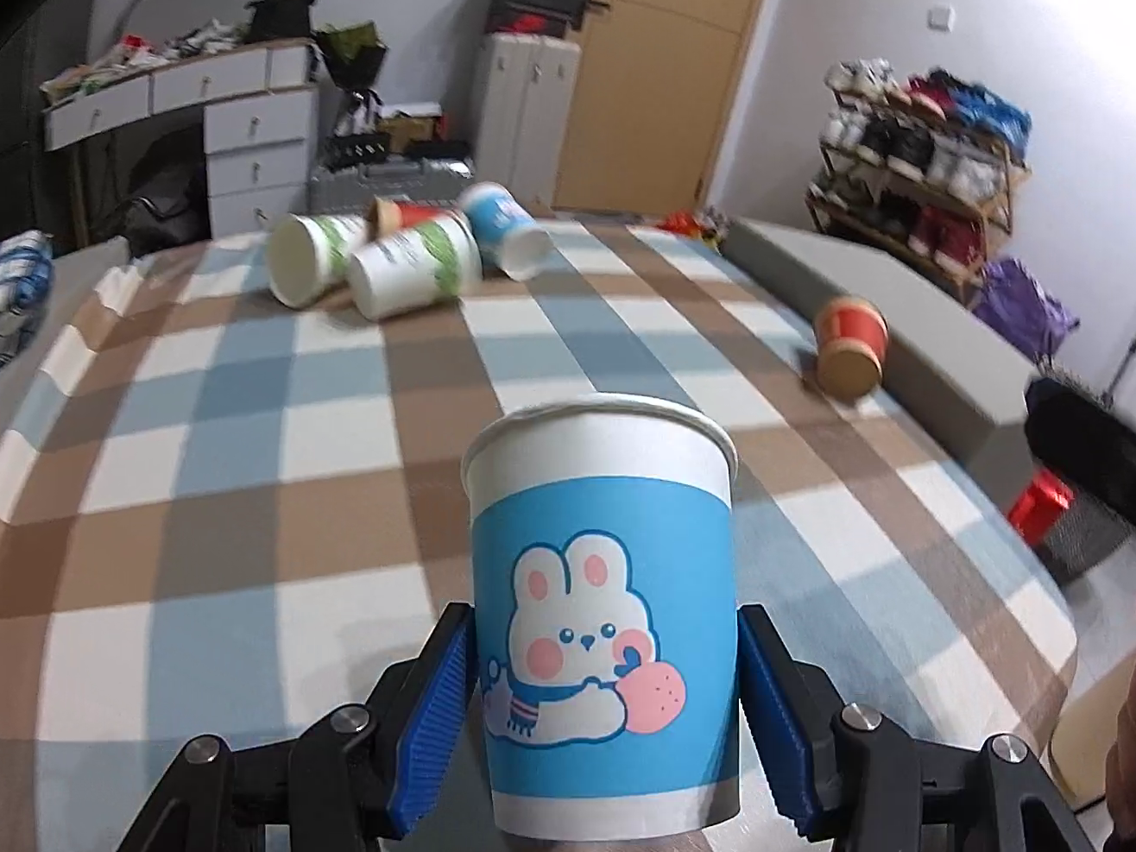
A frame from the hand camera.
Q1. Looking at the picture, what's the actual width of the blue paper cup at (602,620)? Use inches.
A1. Roughly 2.1 in.

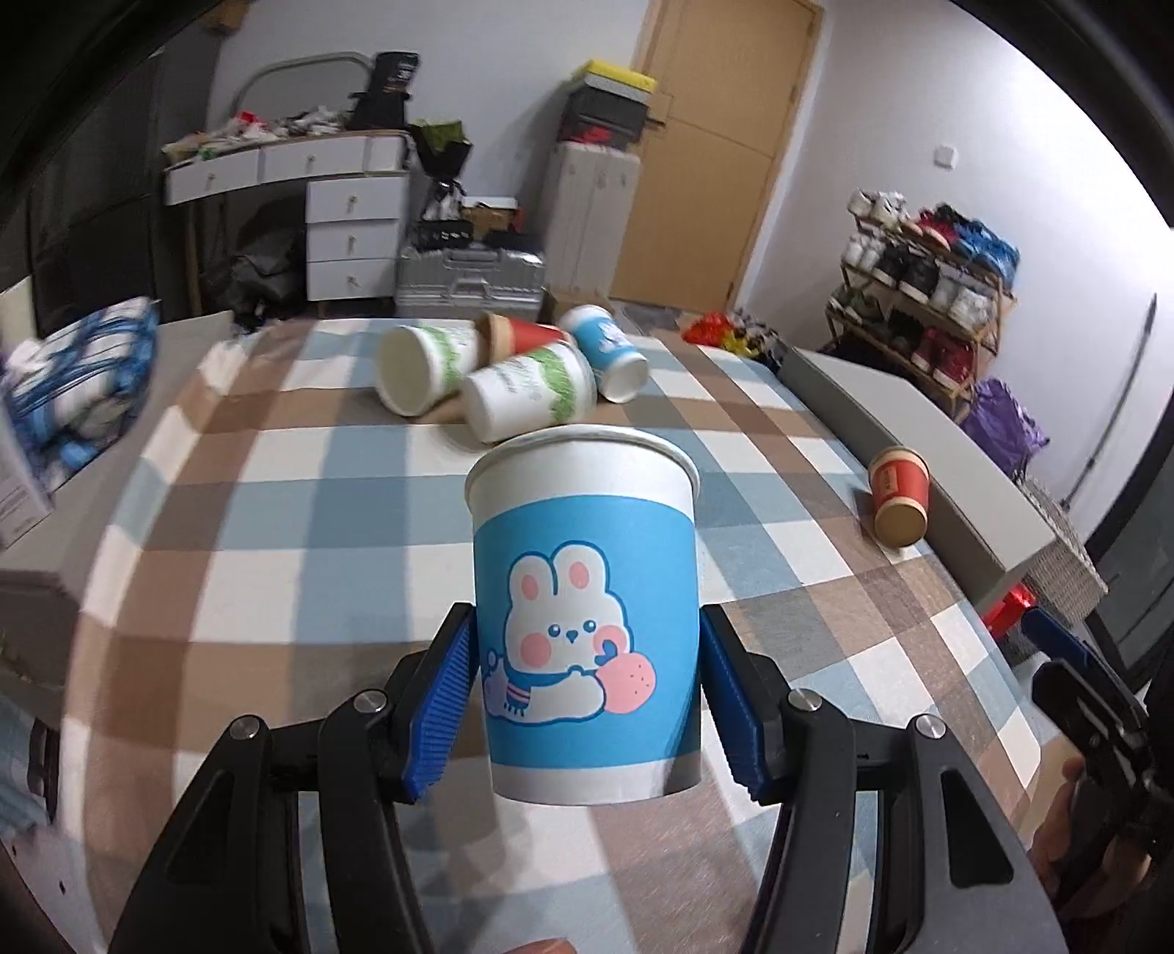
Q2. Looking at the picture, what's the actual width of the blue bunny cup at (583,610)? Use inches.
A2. Roughly 2.1 in.

